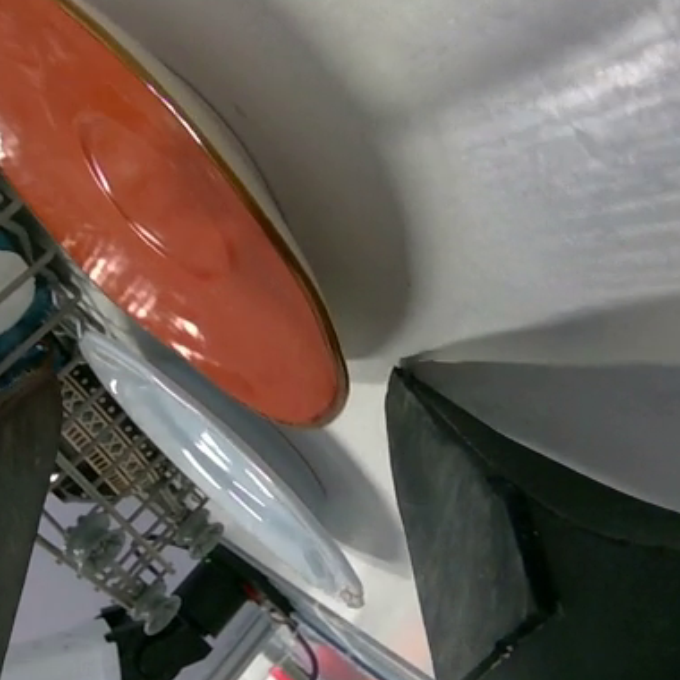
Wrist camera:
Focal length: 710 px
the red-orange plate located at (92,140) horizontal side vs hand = left
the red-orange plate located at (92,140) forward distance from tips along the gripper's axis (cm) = 4
